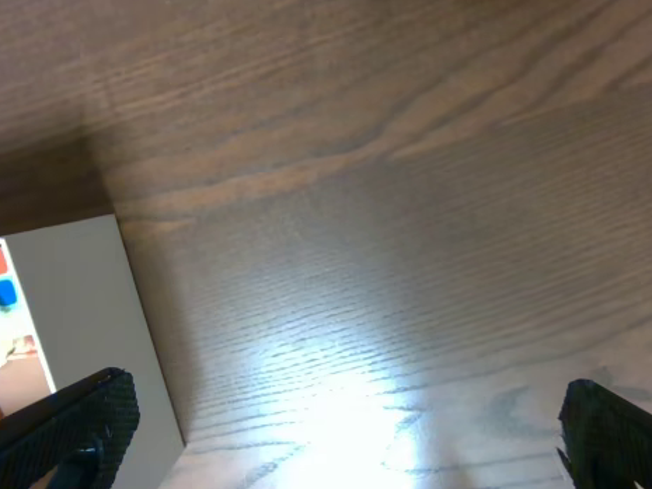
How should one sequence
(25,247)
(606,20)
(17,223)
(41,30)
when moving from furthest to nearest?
(17,223)
(41,30)
(606,20)
(25,247)

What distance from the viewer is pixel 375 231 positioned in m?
0.310

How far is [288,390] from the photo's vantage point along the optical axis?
0.336m

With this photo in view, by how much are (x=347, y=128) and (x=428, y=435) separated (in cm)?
22.8

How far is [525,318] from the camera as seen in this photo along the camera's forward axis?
30.9 centimetres

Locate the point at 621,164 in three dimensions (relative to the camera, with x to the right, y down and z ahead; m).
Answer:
(0.193, -0.052, 0.286)

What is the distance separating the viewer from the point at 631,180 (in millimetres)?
287

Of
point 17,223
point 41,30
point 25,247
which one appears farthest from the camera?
point 17,223

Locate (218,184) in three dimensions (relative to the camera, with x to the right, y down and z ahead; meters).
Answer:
(-0.074, -0.041, 0.316)

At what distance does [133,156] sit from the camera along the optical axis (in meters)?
0.319

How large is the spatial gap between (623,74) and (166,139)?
0.988 ft

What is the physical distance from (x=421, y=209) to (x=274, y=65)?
136 millimetres

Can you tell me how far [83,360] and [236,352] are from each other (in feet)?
0.337

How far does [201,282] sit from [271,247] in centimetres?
5.8

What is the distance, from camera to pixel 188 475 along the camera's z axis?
35.7cm

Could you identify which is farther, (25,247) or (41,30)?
(41,30)

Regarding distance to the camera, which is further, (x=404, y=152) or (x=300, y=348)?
(x=300, y=348)

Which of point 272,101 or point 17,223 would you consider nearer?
point 272,101

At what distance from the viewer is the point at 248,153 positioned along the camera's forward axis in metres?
0.310

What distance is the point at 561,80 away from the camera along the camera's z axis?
282 millimetres

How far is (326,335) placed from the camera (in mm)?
326

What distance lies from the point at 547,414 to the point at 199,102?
1.072 feet

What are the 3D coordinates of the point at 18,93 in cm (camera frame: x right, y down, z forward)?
(-21.1, -10.4, 31.9)
